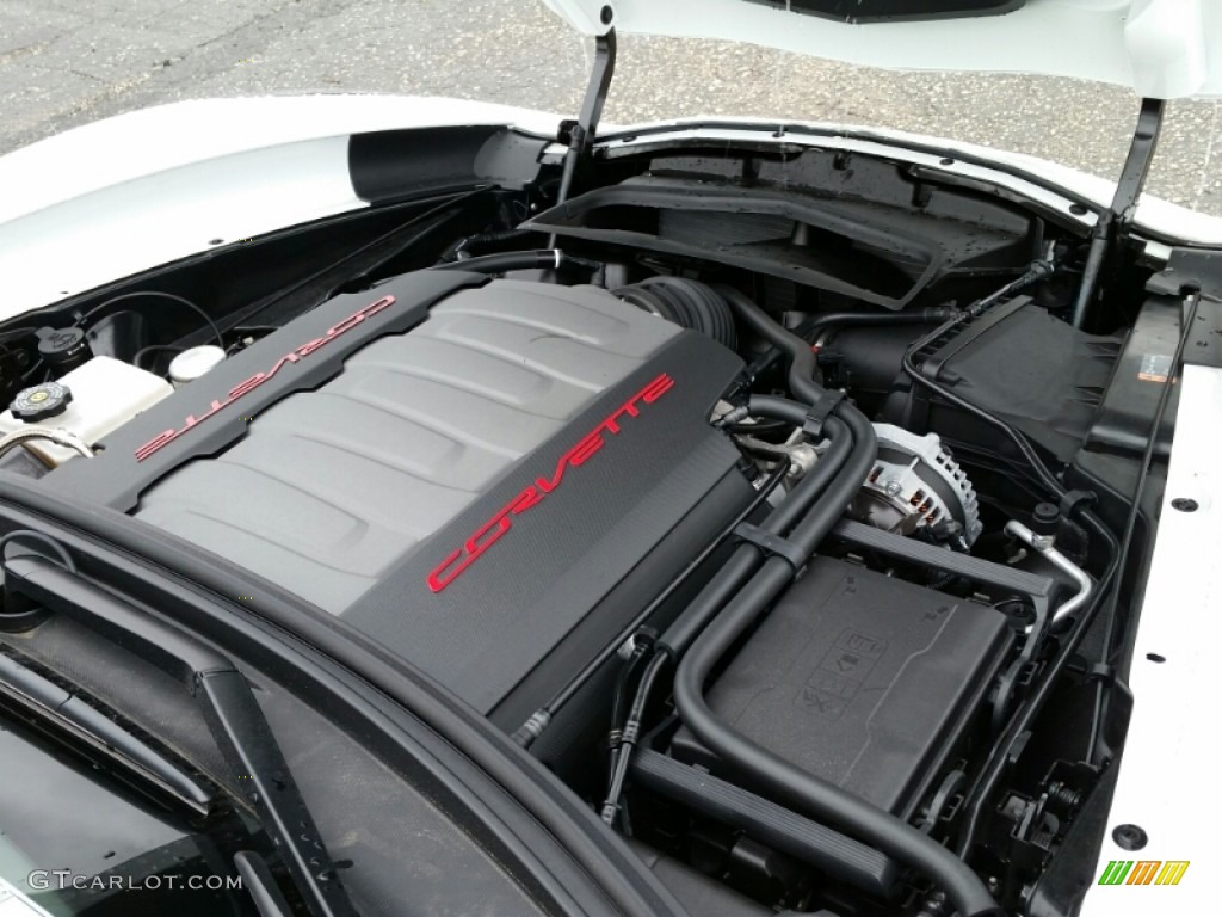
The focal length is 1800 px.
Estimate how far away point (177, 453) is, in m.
1.73
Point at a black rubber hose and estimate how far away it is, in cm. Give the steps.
Location: (772, 525)
Opposite edges: (674, 656), (831, 418)
Size in pixels = √((831 - 674)² + (656 - 418)²) = 285 px
True size ≈ 27.1 cm
Distance = focal length · true size / size in pixels = 1800 · 27.1 / 285 = 171.2 cm
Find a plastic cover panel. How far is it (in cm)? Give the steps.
Location: (403, 436)
Opposite edges: (202, 546), (630, 307)
Size in pixels = √((630 - 202)² + (546 - 307)²) = 490 px
True size ≈ 47.3 cm
Distance = focal length · true size / size in pixels = 1800 · 47.3 / 490 = 173.8 cm
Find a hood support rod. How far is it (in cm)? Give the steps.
Location: (1119, 204)
Opposite edges: (1075, 326), (1161, 99)
Size in pixels = √((1161 - 1075)² + (326 - 99)²) = 243 px
True size ≈ 27.7 cm
Distance = focal length · true size / size in pixels = 1800 · 27.7 / 243 = 205.2 cm
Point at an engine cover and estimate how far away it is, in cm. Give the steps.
Location: (446, 472)
Opposite edges: (55, 472), (750, 487)
Size in pixels = √((750 - 55)² + (487 - 472)²) = 695 px
True size ≈ 66.4 cm
Distance = focal length · true size / size in pixels = 1800 · 66.4 / 695 = 172.0 cm
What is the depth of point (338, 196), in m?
2.35
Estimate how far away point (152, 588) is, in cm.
145.4
